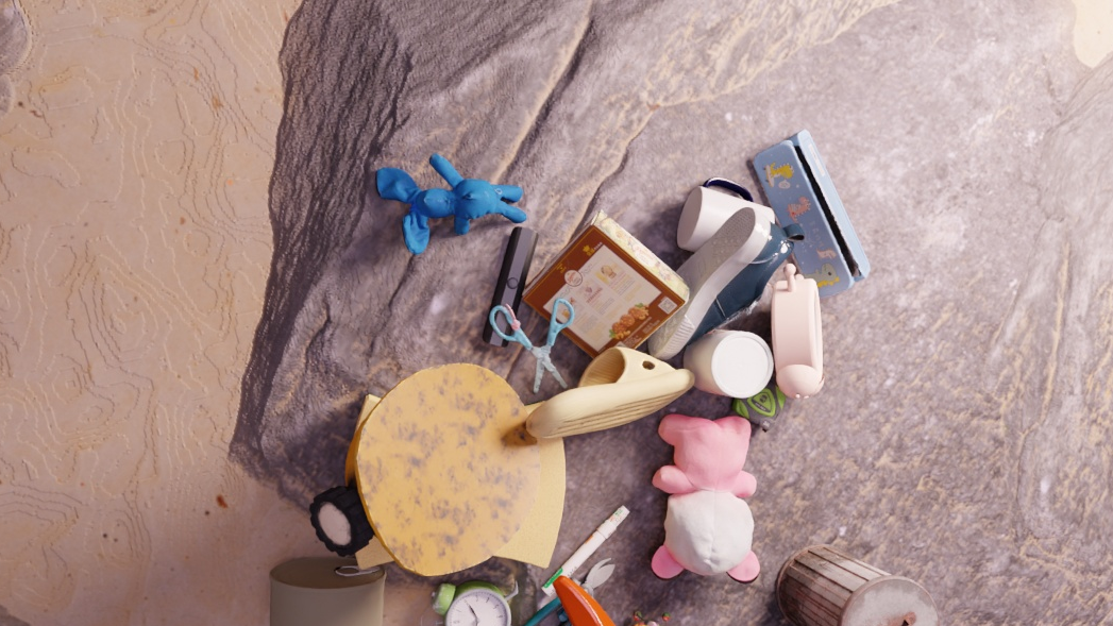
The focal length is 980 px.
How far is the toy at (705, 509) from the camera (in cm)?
123.2
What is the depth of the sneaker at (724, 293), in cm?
118.2
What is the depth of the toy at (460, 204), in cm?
114.1
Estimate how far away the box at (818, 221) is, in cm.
126.5
